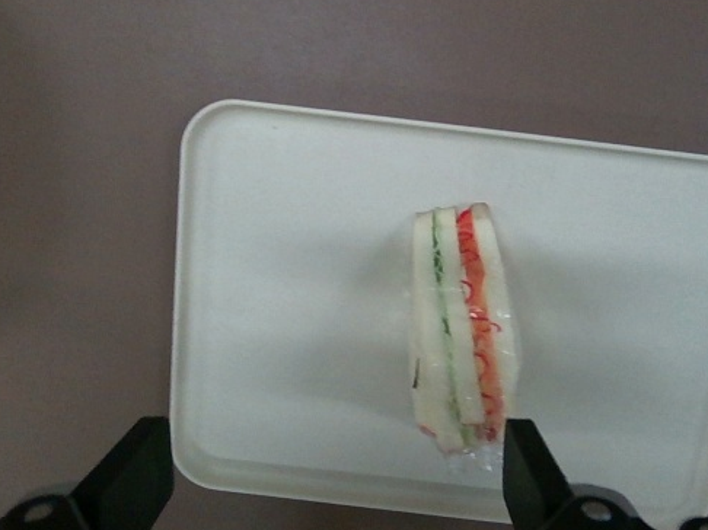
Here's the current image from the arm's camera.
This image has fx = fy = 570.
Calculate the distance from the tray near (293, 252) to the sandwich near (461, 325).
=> About 12.0 centimeters
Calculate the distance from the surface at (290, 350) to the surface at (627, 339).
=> About 22.6 centimeters
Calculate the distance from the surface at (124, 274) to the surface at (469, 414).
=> About 24.3 centimeters
